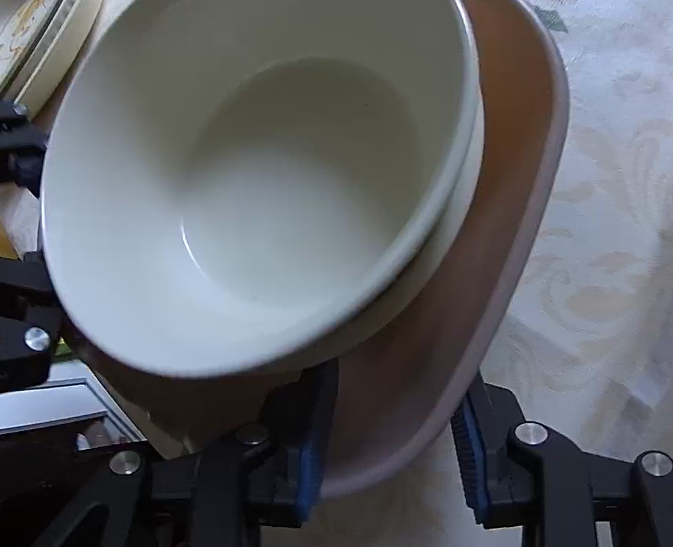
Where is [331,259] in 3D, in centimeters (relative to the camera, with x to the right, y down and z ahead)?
(-0.1, -0.3, 11.0)

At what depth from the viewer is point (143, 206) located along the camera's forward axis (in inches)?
4.78

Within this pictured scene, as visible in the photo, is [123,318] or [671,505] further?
[123,318]

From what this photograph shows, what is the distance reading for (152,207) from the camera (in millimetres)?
124

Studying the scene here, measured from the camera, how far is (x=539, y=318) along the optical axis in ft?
0.43

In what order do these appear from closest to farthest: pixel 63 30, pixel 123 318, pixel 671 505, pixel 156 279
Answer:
pixel 671 505 < pixel 123 318 < pixel 156 279 < pixel 63 30

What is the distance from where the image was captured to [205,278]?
0.397 feet

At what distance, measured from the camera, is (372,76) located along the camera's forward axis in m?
0.12

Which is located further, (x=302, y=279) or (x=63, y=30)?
(x=63, y=30)

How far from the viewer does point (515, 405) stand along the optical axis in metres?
0.09

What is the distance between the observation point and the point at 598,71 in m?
0.13

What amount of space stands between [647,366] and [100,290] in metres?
0.16

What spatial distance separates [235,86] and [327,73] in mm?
32

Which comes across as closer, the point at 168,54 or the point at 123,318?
the point at 123,318

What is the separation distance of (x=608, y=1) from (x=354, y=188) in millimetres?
147

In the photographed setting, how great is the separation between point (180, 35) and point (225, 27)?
0.01 metres

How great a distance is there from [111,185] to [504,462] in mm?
123

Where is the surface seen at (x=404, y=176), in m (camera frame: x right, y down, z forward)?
(0.018, -0.025, 0.108)

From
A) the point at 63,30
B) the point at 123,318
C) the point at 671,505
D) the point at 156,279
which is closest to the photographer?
the point at 671,505

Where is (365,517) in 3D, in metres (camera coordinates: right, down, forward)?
(0.008, 0.090, 0.139)

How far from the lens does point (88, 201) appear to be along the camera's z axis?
105 millimetres

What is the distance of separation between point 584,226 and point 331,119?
3.61 inches

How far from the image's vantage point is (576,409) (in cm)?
12.1
